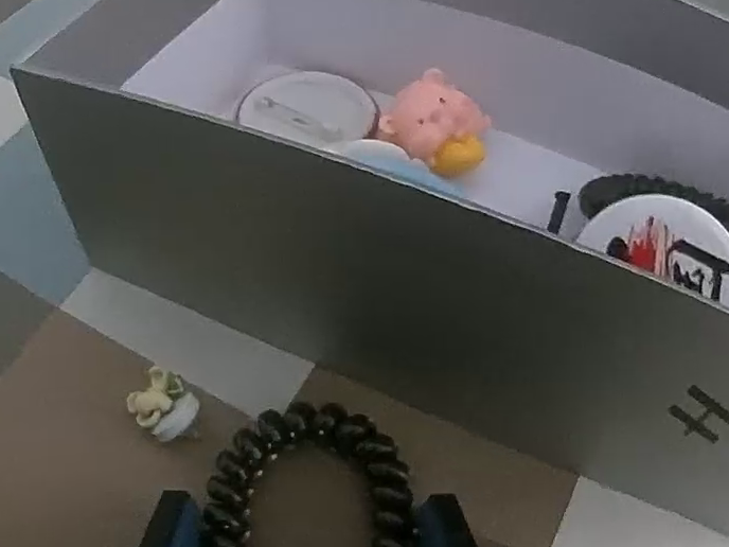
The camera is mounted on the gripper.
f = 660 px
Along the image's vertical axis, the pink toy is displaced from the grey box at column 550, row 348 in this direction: up.
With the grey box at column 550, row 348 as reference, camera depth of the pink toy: farther.
